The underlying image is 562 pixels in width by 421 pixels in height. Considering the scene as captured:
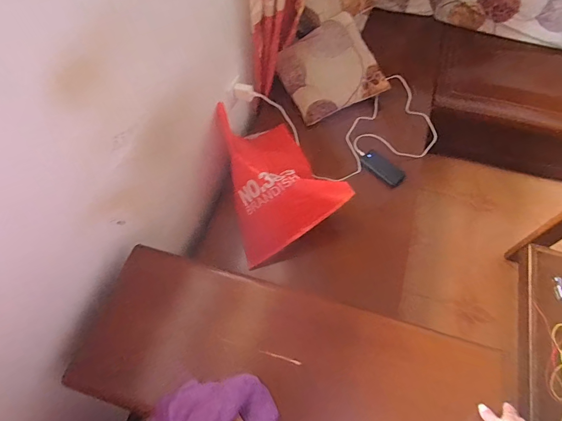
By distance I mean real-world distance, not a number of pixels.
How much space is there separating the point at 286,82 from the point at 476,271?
39.65 inches

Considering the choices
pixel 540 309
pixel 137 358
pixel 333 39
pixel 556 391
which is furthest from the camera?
pixel 333 39

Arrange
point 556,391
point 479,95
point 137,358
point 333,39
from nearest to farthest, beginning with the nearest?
point 137,358 < point 556,391 < point 333,39 < point 479,95

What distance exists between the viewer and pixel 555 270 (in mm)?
1132

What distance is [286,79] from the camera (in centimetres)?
133.4

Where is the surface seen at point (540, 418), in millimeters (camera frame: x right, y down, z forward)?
(717, 576, 932)

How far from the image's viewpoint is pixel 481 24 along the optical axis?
151.5 cm

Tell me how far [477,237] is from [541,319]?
15.00 inches

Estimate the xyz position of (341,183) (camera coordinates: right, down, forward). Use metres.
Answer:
(0.178, -0.078, 1.044)

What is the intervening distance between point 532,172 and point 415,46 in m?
0.786

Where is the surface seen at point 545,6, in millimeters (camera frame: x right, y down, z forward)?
(1037, -797, 1389)

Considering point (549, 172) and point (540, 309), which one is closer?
point (540, 309)

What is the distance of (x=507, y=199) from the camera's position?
141.1 cm

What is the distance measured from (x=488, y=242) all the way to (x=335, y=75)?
86.7 centimetres

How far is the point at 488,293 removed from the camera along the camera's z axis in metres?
1.261

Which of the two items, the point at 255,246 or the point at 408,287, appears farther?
the point at 408,287

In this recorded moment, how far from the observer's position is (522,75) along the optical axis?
1.605 metres

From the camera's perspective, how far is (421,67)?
1753mm

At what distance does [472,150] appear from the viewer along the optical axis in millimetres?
1628

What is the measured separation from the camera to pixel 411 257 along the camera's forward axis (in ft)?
4.382

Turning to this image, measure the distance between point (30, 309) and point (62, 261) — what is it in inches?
4.45

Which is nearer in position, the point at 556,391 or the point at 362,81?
the point at 556,391

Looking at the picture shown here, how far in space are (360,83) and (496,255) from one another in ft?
2.725
